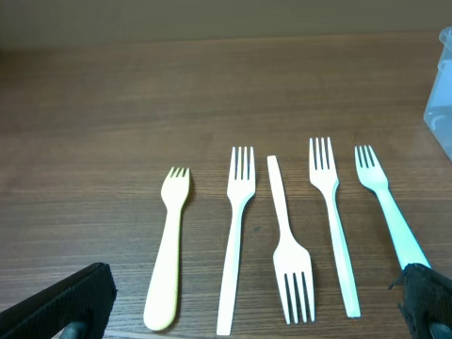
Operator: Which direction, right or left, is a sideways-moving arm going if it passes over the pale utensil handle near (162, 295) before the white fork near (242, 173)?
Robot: right
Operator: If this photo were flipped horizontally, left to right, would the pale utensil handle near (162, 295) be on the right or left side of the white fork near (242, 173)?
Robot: right
